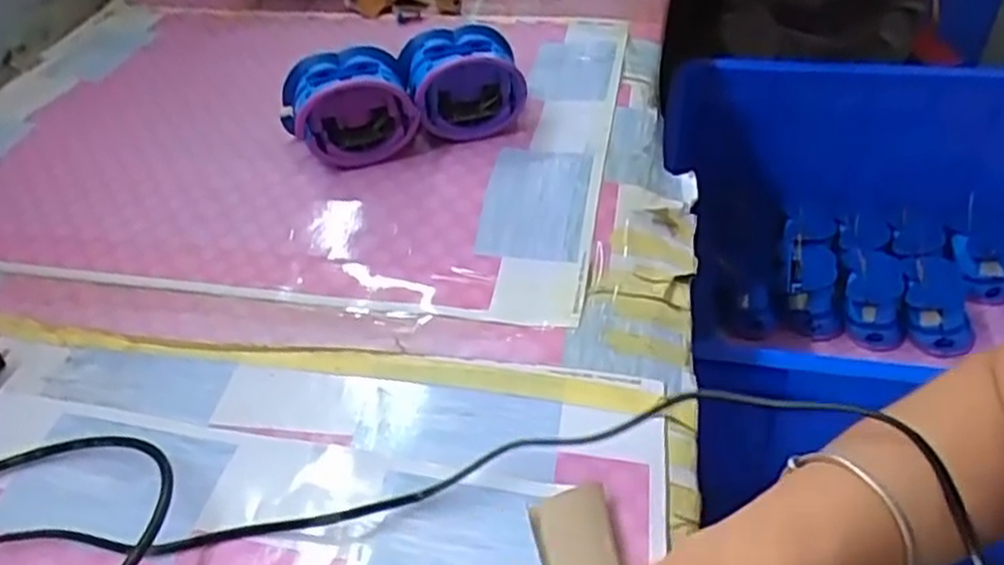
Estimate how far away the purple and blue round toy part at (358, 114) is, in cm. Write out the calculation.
Edge pixels: (280, 114), (419, 114)
True size ≈ 10.0 cm
Size in the image = 419 - 280 = 139 px
Focal length ≈ 780 px
Distance from the camera = focal length × true size / size in the image = 780 × 10.0 / 139 = 56.1 cm
